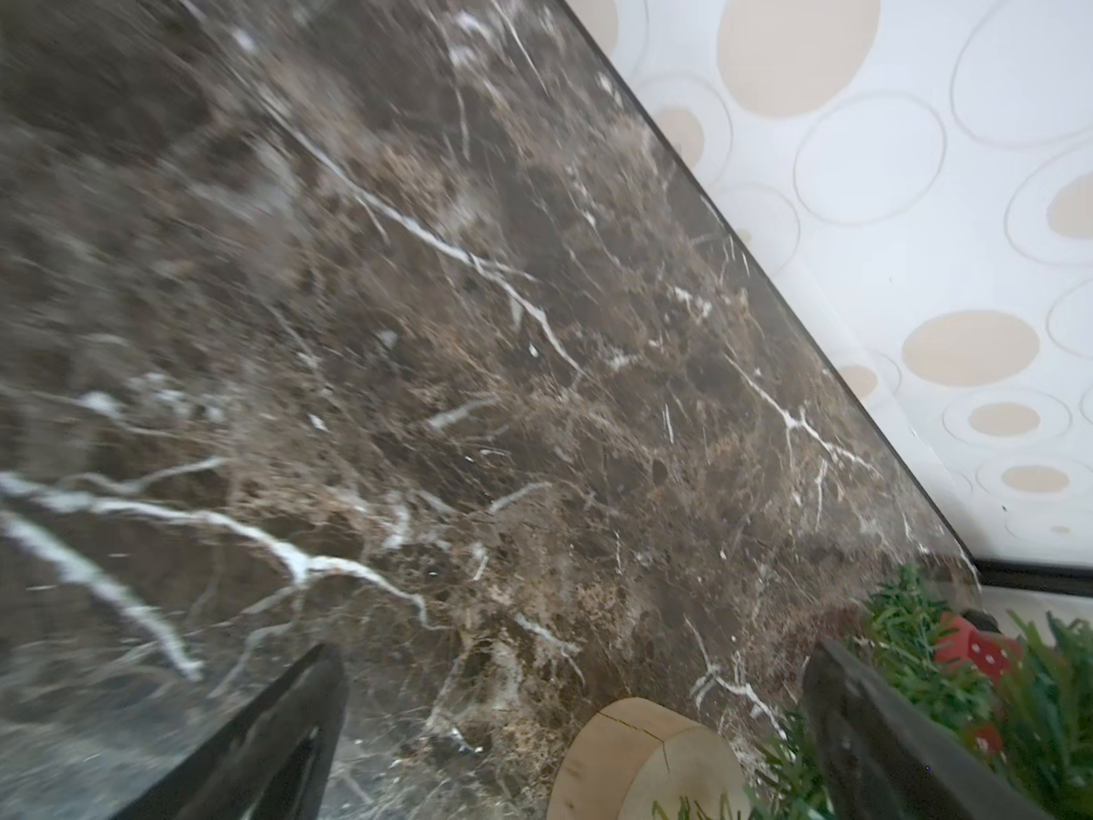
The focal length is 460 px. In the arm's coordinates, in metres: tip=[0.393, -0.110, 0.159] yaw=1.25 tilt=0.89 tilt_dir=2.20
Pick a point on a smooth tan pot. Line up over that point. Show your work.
Smooth tan pot: at (643, 756)
Going straight down, the gripper lands at: (387, 587)
Gap right in the picture ≈ 0.119 m
Gap up in the picture ≈ -0.080 m
Picture right, in the arm's axes = (cos(yaw), sin(yaw)) = (cos(1.25), sin(1.25)) = (0.315, 0.949)
Picture up, in the arm's axes = (-sin(yaw), cos(yaw)) = (-0.949, 0.315)
Move = gap right × picture right + gap up × picture up = 0.119 × (0.315, 0.949) + (-0.080) × (-0.949, 0.315) = (0.113, 0.088) m
New position = tip + move = (0.393, -0.110) + (0.113, 0.088) = (0.506, -0.022) m
Length of the move = √(0.113² + 0.088²) = 0.143 m
Lined up to begin with (within 0.02 m)? 0.143 ≥ 0.02, so no
